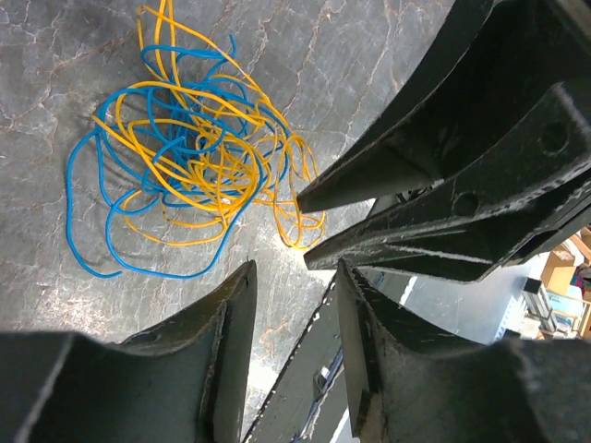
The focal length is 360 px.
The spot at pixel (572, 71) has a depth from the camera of 9.7 cm.
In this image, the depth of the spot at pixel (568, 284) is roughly 255.4 cm.
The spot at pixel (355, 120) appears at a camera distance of 31.5 cm.
